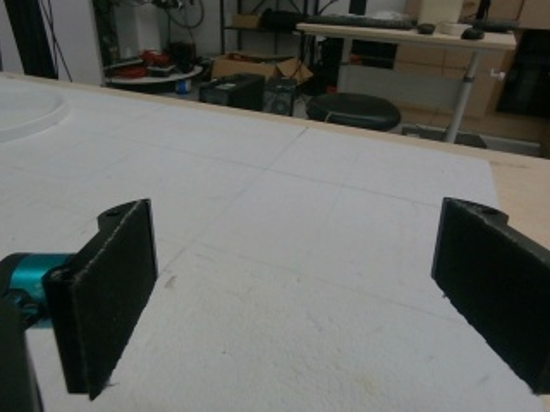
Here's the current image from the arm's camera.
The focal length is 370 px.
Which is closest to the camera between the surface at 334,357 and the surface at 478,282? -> surface at 478,282
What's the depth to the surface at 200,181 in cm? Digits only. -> 32.2
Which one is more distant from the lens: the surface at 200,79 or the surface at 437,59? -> surface at 200,79
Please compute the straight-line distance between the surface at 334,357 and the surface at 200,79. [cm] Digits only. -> 333.0
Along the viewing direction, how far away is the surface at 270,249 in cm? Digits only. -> 24.5
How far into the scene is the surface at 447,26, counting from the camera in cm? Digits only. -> 142.2
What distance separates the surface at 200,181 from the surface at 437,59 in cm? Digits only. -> 236.6
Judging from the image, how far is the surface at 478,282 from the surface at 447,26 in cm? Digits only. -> 161.7
